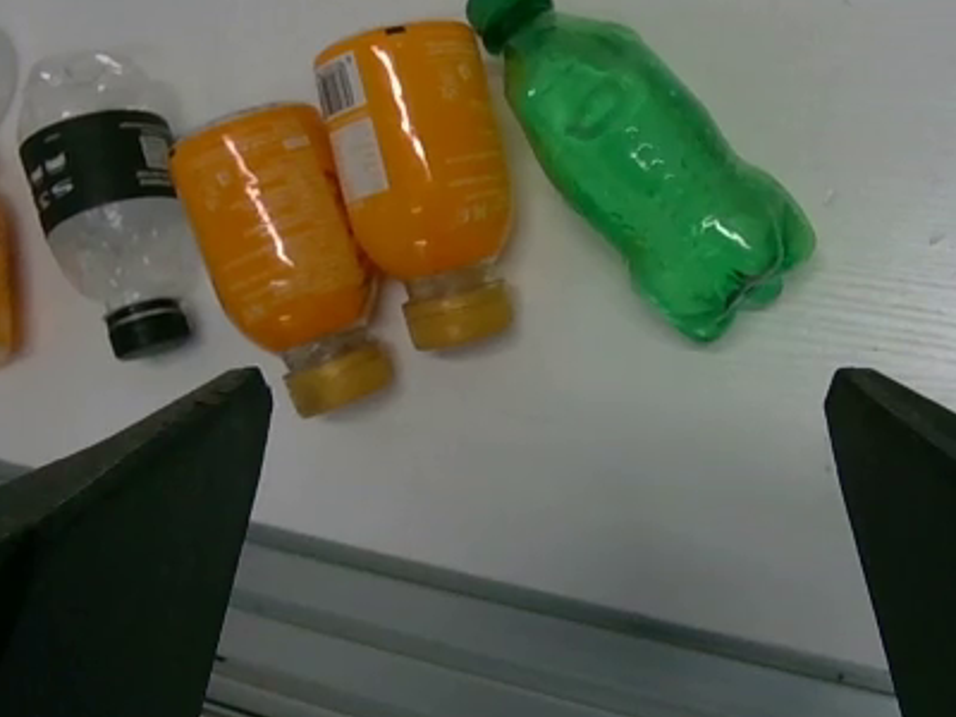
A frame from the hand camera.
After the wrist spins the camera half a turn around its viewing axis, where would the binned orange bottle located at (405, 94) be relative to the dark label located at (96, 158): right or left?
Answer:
Left.
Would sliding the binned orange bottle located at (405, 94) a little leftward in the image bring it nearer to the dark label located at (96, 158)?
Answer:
Yes.
